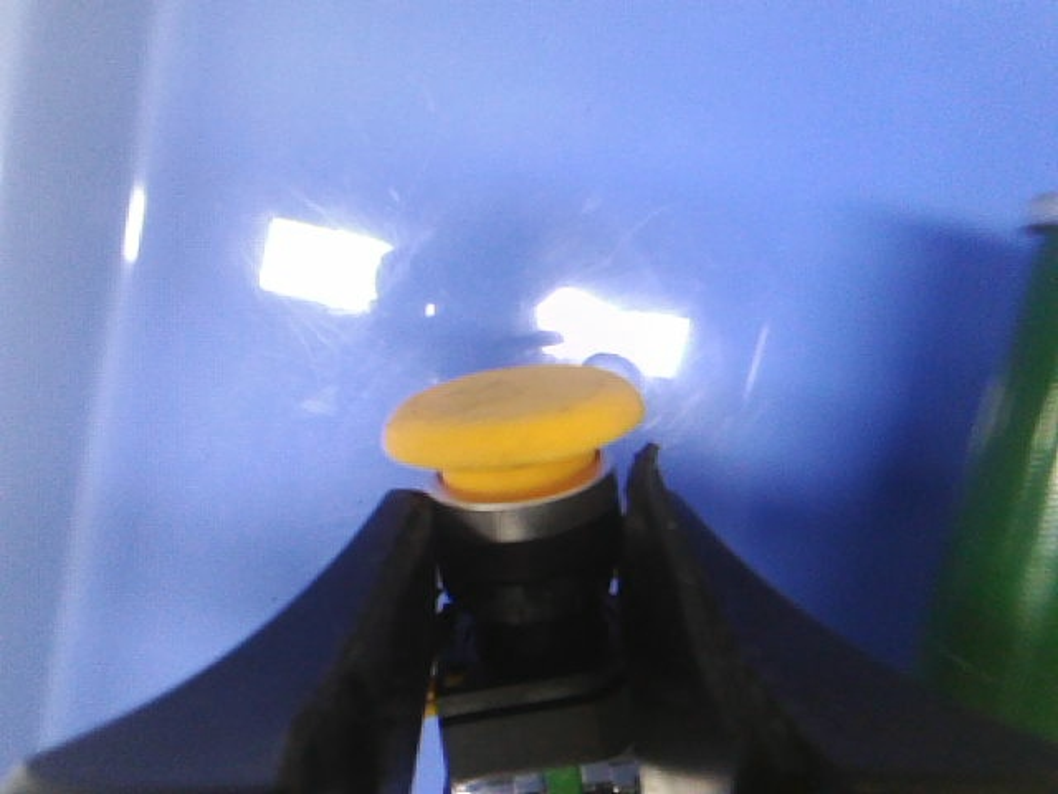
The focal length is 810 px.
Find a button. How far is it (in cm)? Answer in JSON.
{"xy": [514, 434], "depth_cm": 10.7}
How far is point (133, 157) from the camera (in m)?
0.166
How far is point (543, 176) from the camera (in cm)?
17.6
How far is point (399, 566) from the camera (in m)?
0.090
